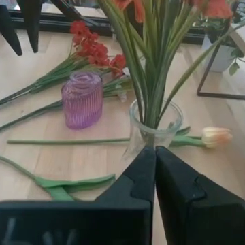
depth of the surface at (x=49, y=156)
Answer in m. About 0.309 meters from the camera.
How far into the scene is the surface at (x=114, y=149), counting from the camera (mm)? Depth: 328 millimeters.
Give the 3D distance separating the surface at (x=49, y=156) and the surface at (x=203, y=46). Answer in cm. approx 42.6 centimeters
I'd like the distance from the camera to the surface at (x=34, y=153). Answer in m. Around 0.309 meters.
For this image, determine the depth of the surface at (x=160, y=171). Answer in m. Roughly 0.087 meters.
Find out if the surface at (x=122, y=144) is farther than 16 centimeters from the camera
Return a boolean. True
